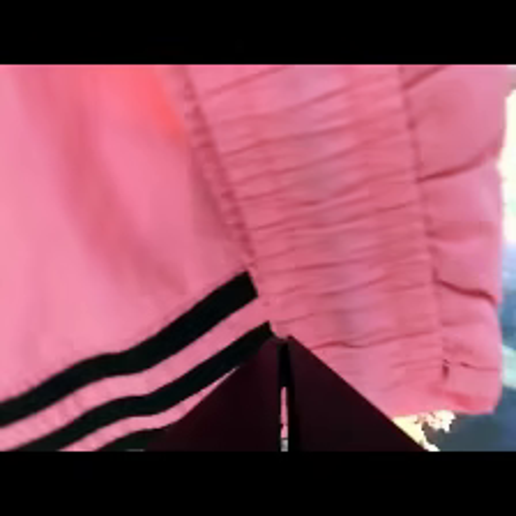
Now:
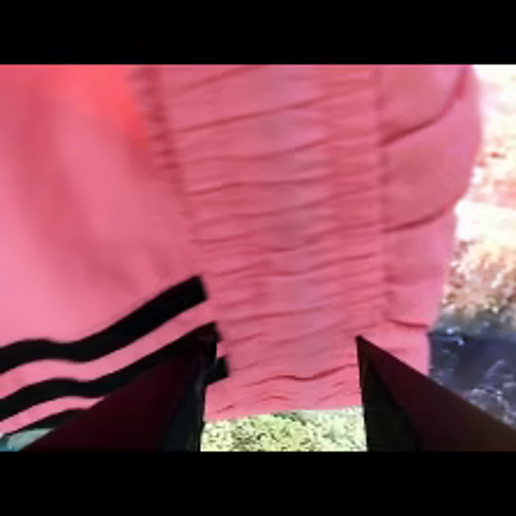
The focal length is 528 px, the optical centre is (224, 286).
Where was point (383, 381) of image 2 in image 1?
on the gripper
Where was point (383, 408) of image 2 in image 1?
on the gripper
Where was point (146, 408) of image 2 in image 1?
on the gripper
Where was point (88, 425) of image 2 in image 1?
on the gripper
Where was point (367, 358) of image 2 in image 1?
on the gripper
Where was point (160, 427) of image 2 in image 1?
on the gripper
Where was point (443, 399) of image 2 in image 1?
on the gripper
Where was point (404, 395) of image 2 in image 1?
on the gripper
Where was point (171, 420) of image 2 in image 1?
on the gripper
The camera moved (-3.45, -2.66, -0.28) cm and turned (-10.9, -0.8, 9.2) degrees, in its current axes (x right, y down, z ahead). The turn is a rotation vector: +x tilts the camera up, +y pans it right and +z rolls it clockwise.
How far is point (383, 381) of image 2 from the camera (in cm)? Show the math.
Match in image 1: it moves with the camera, so can't triangulate
Depth by eye ≈ 13.5 cm
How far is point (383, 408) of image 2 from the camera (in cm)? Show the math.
Match in image 1: it moves with the camera, so can't triangulate
Depth by eye ≈ 13.7 cm
